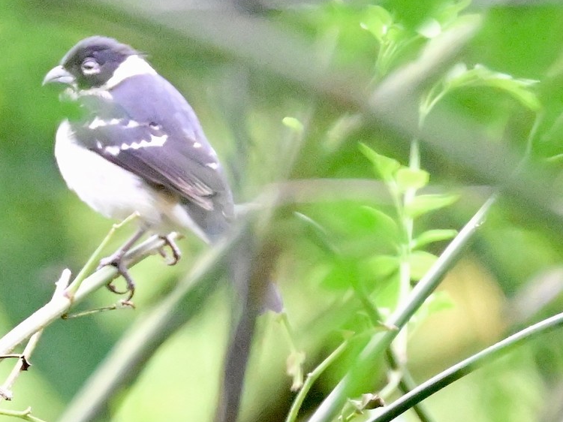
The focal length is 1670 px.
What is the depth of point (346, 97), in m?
0.46
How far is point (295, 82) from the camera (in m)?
0.46
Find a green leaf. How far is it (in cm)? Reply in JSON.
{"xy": [482, 81], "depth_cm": 53.6}
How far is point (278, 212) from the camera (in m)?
0.51
